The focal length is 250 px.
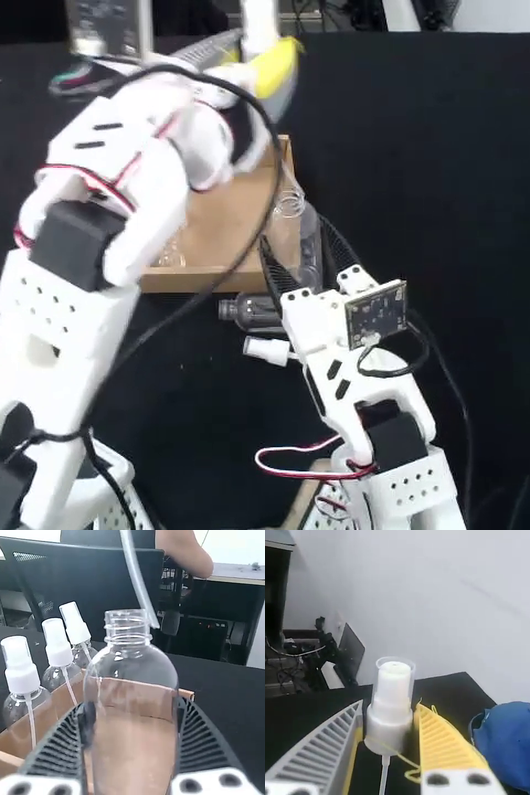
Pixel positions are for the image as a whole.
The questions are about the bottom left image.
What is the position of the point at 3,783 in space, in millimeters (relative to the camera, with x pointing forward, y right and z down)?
(77, -38, 36)

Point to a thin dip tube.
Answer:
(138, 579)

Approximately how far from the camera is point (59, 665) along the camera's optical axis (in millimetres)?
235

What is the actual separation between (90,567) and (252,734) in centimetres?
64.6

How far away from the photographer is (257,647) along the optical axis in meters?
1.642

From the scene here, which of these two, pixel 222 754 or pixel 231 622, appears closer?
pixel 222 754

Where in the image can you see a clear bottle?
[130, 696]

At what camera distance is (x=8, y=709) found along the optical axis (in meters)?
0.200

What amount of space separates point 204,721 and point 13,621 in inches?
83.42

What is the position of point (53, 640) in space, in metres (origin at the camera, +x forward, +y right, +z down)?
(0.226, -0.070, -0.019)

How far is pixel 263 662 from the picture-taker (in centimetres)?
161.9

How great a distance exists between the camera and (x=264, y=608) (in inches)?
61.28

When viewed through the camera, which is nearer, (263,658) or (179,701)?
(179,701)

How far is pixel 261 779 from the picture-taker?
0.797 ft

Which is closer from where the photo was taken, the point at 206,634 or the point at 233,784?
the point at 233,784

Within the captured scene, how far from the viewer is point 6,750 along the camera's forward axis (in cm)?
22.8

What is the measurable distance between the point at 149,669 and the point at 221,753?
4.4 cm

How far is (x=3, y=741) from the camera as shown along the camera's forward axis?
0.223 metres

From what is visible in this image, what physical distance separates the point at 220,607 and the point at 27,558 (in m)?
1.196
